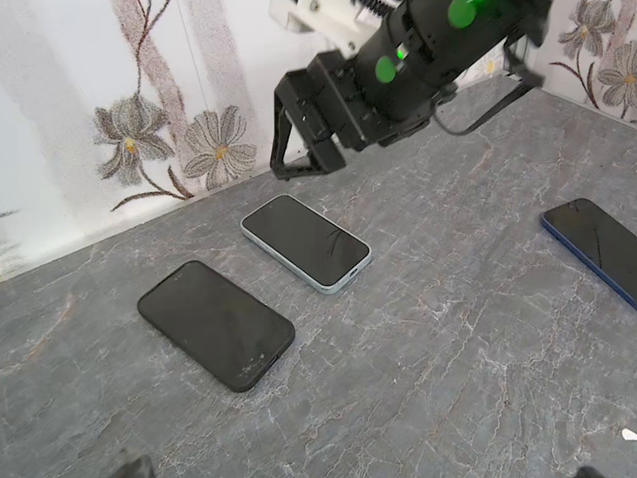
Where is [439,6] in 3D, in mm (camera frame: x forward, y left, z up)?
(231, -68, 120)

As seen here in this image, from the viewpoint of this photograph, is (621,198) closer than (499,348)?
No

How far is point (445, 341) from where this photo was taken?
37.6 centimetres

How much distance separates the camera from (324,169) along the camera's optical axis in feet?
0.970

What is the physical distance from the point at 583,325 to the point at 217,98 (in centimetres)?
48.0

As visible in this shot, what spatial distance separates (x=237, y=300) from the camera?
0.422 metres

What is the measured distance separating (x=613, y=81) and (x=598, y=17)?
0.330 ft

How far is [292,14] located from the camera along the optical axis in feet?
1.028

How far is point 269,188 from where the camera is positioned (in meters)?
0.563

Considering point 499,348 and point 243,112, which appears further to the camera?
point 243,112

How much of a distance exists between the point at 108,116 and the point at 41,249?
0.551 feet

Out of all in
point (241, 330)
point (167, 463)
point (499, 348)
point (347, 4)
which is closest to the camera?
point (347, 4)

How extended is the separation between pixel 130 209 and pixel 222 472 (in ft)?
1.166

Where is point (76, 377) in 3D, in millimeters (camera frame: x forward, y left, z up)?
(392, 206, -112)

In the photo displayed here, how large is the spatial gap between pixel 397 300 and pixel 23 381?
1.103ft

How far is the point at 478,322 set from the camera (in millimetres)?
387

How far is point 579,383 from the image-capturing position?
0.334 meters

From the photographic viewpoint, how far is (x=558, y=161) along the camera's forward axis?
553mm

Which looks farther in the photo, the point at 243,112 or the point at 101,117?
the point at 243,112

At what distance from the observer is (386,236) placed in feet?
1.576

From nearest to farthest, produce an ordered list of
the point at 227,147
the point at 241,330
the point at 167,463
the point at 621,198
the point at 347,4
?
the point at 347,4
the point at 167,463
the point at 241,330
the point at 621,198
the point at 227,147

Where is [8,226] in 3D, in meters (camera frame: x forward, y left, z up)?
(0.506, 0.337, 0.013)

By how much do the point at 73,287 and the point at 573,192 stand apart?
1.908 feet
